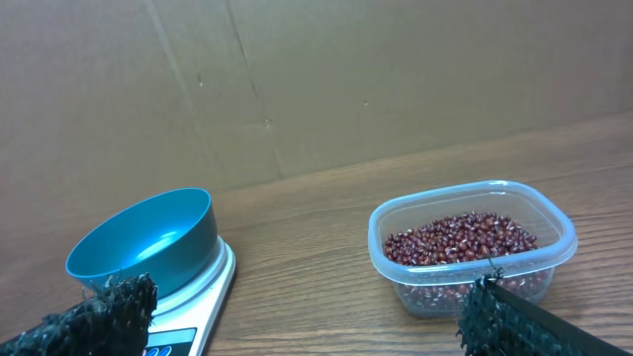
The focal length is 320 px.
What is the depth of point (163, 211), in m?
0.45
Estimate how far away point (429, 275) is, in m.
0.24
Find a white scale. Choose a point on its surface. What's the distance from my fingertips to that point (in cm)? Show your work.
Where the fingertips would meet: at (313, 294), depth ≈ 9.5 cm
White scale: at (188, 311), depth ≈ 34.6 cm
Ahead = object depth − fingertip depth = 34.6 − 9.5 = 25.1 cm
Right of the fingertips ≈ -13.6 cm
Down from the fingertips ≈ 11.2 cm
Straight-line distance = √(ahead² + right² + down²) = √(25.1² + (-13.6)² + 11.2²) = 30.7 cm
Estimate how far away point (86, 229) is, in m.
0.70
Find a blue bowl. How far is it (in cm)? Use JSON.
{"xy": [156, 238], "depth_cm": 44.7}
